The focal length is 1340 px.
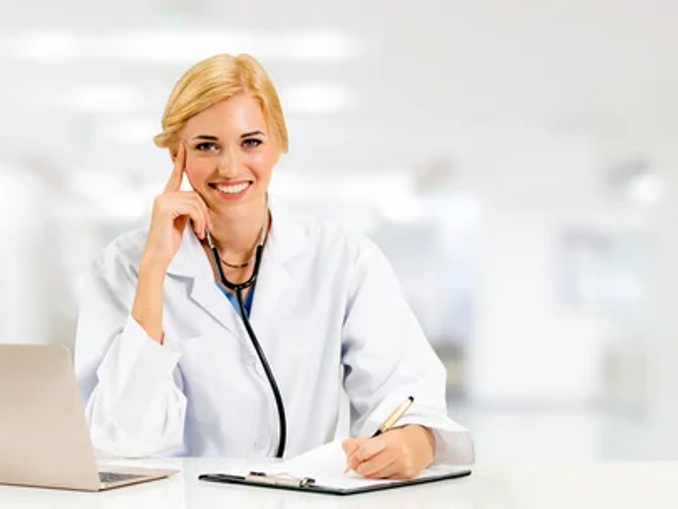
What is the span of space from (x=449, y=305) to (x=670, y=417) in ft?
2.99

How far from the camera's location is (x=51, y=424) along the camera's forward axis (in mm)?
1870

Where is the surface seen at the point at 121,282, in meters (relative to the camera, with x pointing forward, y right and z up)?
(2.57, -0.42, -0.05)

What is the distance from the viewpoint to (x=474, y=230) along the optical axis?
4857 millimetres

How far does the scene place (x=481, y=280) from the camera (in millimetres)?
4866

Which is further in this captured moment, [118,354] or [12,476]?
[118,354]

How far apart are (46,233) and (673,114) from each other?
2.30m

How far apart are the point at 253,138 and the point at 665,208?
8.85 ft

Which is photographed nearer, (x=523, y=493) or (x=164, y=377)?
(x=523, y=493)

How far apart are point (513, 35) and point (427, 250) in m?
0.82

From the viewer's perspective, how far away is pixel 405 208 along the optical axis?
190 inches

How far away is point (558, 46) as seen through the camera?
479 cm

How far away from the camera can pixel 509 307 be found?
4891 mm

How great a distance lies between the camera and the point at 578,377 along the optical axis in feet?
16.1

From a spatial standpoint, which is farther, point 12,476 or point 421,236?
point 421,236

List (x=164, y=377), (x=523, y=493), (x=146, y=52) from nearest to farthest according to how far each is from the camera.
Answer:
(x=523, y=493), (x=164, y=377), (x=146, y=52)

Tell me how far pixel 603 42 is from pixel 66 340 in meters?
2.19

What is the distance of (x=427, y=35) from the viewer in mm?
4775

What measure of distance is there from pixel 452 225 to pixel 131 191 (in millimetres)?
1163

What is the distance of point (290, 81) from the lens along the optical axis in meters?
4.79

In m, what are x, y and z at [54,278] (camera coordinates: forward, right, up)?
(4.76, -1.02, -0.09)

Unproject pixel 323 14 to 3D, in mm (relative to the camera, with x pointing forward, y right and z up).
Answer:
(4753, -54, 854)

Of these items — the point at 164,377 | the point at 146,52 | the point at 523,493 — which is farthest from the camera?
the point at 146,52
